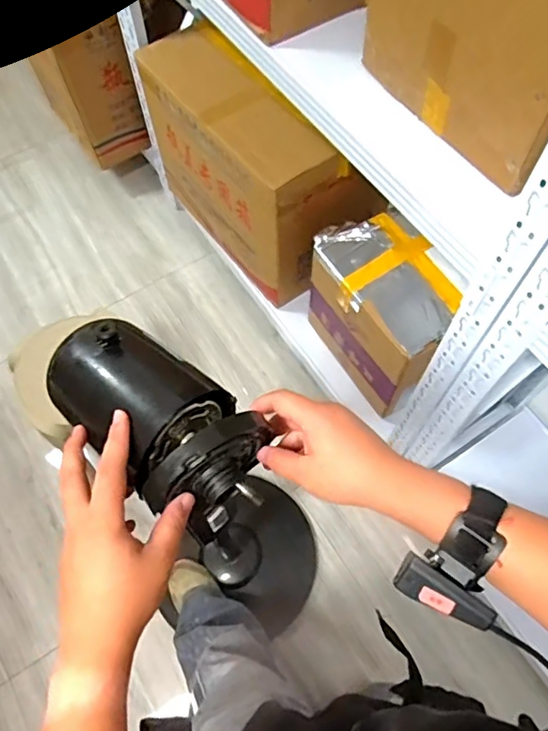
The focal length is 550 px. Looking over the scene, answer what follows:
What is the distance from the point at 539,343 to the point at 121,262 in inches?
57.60

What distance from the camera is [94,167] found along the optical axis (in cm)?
190.5

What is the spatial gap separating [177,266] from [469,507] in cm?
144.4

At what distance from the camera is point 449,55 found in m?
0.64

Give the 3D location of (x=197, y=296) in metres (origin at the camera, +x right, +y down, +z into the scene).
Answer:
(-0.241, -0.216, 1.723)

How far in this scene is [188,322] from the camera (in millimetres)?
1593

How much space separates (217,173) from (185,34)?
0.40m

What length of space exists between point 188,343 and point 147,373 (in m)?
1.10

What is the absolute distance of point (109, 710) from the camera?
0.33 metres

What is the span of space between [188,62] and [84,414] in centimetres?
115.5

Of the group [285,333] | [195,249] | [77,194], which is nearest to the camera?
[285,333]

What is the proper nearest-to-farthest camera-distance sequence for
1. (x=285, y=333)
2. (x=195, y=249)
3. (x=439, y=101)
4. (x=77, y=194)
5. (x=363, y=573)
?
1. (x=439, y=101)
2. (x=363, y=573)
3. (x=285, y=333)
4. (x=195, y=249)
5. (x=77, y=194)

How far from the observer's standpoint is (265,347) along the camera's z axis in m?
1.67

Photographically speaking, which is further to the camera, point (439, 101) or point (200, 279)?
point (200, 279)

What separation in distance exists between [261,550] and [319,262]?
70.9 centimetres

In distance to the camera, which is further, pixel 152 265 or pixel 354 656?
pixel 152 265

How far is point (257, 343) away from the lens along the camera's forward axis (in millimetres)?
1674

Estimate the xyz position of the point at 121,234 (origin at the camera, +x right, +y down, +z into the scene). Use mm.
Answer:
(-520, -444, 1862)

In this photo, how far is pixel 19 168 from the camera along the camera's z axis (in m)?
2.00

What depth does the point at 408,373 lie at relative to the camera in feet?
3.69

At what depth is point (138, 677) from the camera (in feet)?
4.08

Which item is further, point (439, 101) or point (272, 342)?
point (272, 342)

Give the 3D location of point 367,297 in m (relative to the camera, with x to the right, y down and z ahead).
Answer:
(0.200, -0.145, 1.169)
